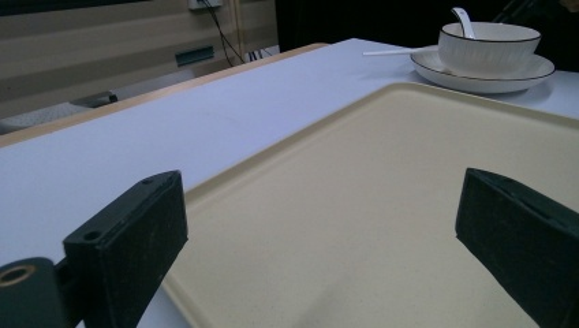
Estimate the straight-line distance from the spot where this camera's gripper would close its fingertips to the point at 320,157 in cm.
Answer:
16.6

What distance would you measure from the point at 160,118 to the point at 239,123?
0.10 metres

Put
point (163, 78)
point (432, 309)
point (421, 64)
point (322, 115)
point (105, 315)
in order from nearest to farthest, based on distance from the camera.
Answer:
point (105, 315)
point (432, 309)
point (322, 115)
point (421, 64)
point (163, 78)

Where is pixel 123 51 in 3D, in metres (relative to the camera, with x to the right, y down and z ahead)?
(-0.753, -0.512, 1.335)

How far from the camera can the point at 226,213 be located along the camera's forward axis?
222 millimetres

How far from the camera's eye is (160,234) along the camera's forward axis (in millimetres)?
79

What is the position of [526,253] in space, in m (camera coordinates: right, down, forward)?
(0.057, 0.021, 0.070)

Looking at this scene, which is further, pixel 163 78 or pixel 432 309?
pixel 163 78

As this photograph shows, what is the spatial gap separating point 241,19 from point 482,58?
1404 mm

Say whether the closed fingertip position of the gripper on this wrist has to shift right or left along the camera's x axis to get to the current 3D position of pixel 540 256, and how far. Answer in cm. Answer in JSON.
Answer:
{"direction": "right", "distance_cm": 4.7}

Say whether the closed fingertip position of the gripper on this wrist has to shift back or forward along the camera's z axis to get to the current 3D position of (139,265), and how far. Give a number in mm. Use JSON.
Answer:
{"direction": "back", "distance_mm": 43}

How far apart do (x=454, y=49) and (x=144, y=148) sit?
386 mm

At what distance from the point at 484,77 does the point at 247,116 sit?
0.979 feet

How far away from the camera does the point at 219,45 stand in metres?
1.53

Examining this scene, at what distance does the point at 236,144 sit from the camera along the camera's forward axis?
1.004 feet

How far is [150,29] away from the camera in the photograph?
4.423 feet

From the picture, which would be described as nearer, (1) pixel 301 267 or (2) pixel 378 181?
(1) pixel 301 267

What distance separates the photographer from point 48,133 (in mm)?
377

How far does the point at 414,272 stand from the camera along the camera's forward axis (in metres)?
0.17

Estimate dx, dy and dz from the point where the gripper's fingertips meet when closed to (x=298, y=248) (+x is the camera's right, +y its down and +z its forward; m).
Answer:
(-0.004, 0.047, 0.080)

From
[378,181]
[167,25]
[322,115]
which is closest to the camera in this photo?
[378,181]

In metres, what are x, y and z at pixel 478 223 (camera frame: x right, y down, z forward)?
(0.055, 0.017, 0.085)

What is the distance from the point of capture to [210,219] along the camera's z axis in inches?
8.60

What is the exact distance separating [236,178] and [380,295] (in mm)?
144

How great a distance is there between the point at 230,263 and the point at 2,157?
0.957ft

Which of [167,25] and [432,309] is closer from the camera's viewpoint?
[432,309]

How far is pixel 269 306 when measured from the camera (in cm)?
16.2
